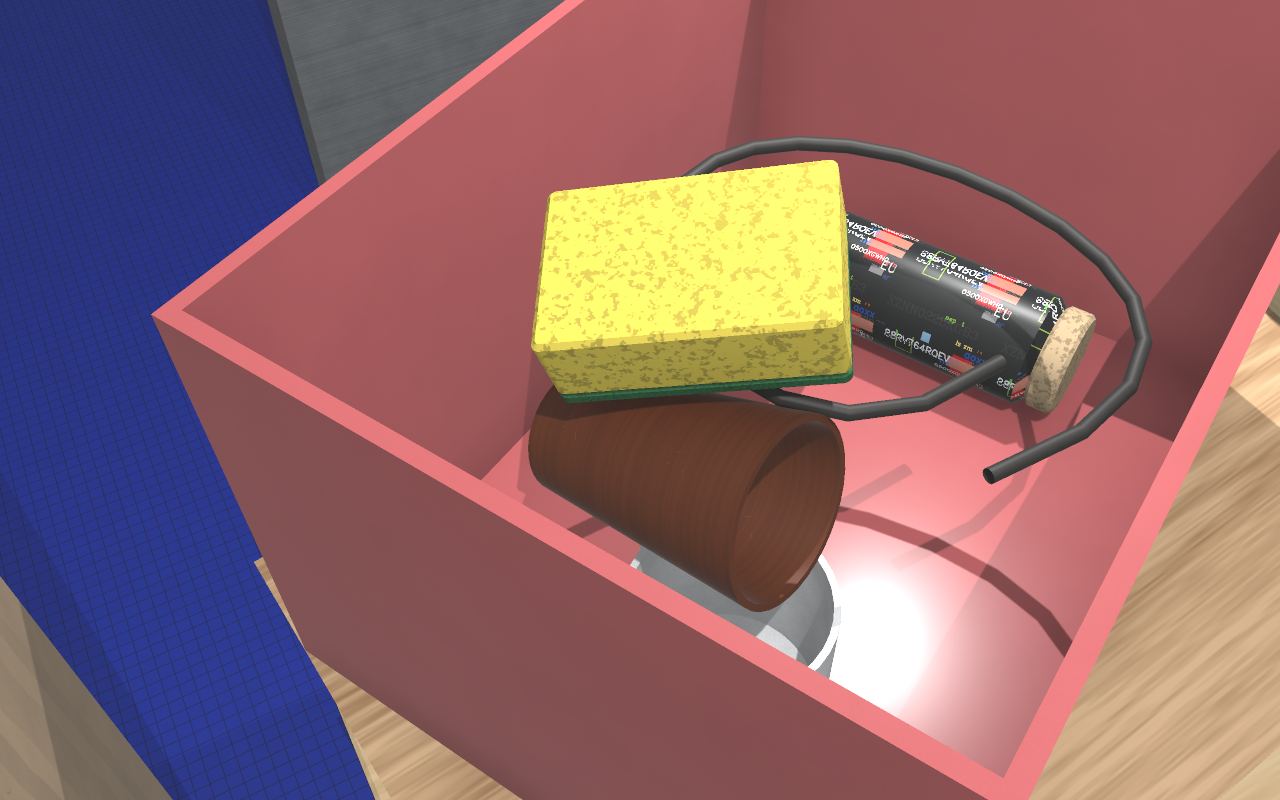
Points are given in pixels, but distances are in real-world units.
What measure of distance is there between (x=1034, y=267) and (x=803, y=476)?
270 millimetres

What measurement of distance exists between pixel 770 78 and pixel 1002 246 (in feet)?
0.536

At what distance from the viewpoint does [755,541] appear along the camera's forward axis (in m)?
0.483

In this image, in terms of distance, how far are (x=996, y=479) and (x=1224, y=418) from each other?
0.276 m

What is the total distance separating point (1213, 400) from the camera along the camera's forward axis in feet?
1.181

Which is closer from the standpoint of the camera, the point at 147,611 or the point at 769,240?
the point at 769,240

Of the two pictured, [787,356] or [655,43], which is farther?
[655,43]

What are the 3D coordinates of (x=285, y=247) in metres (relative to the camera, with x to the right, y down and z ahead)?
(-0.125, -0.054, 0.423)

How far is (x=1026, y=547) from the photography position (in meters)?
0.585

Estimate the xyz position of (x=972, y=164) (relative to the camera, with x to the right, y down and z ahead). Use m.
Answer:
(0.180, -0.128, 0.653)

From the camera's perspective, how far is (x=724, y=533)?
41.8 cm

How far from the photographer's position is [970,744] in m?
0.519

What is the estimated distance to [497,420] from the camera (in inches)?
23.87

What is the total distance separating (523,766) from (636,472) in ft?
0.430

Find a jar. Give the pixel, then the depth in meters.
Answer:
(963, 315), 0.615 meters

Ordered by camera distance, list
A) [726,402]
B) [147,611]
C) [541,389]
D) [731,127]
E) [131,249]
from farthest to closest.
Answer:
[131,249], [147,611], [731,127], [541,389], [726,402]

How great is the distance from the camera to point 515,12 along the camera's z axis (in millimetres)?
1863

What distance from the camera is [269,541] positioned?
48.1 cm
